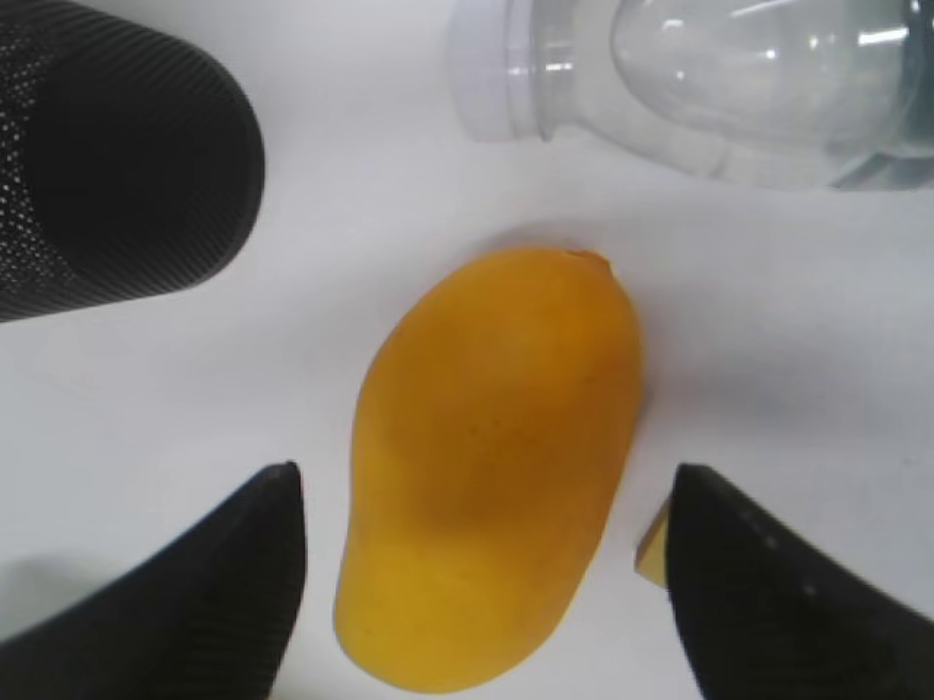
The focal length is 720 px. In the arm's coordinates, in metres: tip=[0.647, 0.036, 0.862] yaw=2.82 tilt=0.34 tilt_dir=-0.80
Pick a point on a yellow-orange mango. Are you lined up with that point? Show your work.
Yellow-orange mango: pixel (501, 397)
Going straight down, the gripper lands at: (522, 449)
Gap right in the picture ≈ -0.004 m
Gap up in the picture ≈ 0.010 m
Picture right, in the arm's axes = (cos(yaw), sin(yaw)) = (cos(2.82), sin(2.82)) = (-0.949, 0.316)
Picture up, in the arm's axes = (-sin(yaw), cos(yaw)) = (-0.316, -0.949)
Move = gap right · picture right + gap up · picture up = -0.004 · (-0.949, 0.316) + 0.010 · (-0.316, -0.949) = (0.001, -0.011) m
Goal = tip + move = (0.647, 0.036) + (0.001, -0.011) = (0.648, 0.025) m
Distance to move = √(0.001² + (-0.011)²) = 0.011 m
Lined up (within 0.02 m)? 0.011 < 0.02, so yes
